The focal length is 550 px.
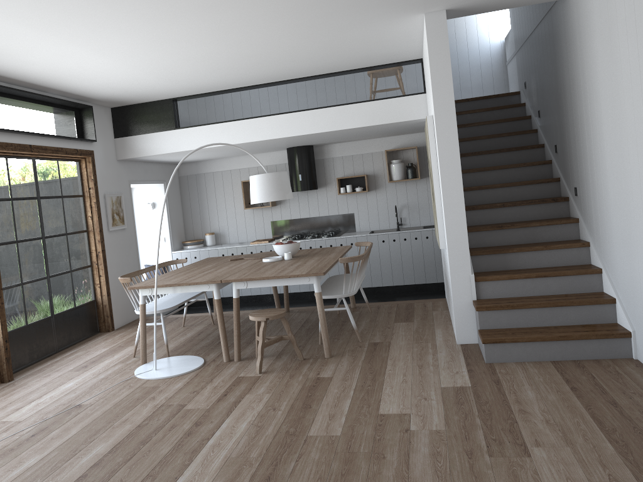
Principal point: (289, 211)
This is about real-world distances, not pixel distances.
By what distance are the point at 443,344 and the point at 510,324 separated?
629 millimetres

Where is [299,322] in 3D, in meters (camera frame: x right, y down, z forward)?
(0.12, 1.25, 6.25)

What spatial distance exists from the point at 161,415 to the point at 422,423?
1792mm

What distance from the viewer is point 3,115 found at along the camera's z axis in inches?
220

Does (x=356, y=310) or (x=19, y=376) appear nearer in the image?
(x=19, y=376)

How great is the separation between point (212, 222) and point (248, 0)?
555 cm

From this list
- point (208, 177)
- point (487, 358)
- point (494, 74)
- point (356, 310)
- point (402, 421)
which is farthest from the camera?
point (208, 177)

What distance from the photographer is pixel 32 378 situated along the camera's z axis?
5.19m

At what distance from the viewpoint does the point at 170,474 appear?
3.02 meters

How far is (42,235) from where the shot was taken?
19.7 ft

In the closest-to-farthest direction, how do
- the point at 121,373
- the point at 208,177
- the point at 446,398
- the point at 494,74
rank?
the point at 446,398 → the point at 121,373 → the point at 494,74 → the point at 208,177

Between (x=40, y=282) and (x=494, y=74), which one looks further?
(x=494, y=74)

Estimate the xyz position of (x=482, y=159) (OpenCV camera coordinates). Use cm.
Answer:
(217, -59, 624)

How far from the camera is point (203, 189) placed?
9141 millimetres

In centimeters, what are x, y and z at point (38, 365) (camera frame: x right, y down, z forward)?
(-254, 156, 562)

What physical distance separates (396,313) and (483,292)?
1563mm

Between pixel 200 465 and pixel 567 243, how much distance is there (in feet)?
11.8

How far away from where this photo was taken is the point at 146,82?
612cm

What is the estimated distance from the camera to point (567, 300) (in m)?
4.33

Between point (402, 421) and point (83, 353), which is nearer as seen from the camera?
point (402, 421)

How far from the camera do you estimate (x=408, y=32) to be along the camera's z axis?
524cm

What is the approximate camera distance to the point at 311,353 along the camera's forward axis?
5007 mm

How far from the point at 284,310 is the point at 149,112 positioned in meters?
3.71
